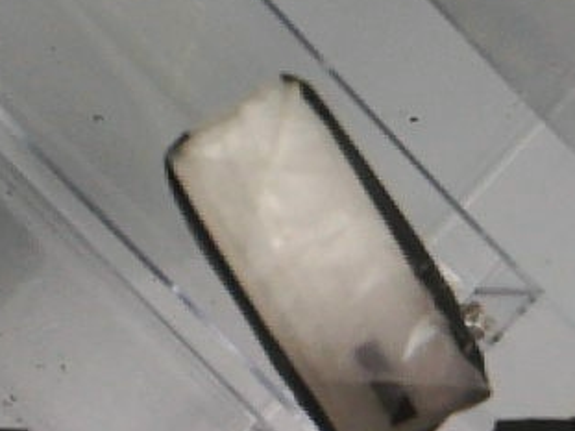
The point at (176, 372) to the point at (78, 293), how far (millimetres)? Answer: 37 millimetres
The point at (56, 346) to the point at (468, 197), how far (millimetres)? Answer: 137 millimetres
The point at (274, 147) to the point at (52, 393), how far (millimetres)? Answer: 161 millimetres
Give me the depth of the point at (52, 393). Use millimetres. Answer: 260 millimetres
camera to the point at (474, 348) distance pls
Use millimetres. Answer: 131 millimetres
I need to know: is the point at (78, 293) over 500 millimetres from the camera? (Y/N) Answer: N
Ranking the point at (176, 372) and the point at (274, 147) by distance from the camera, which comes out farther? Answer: The point at (176, 372)
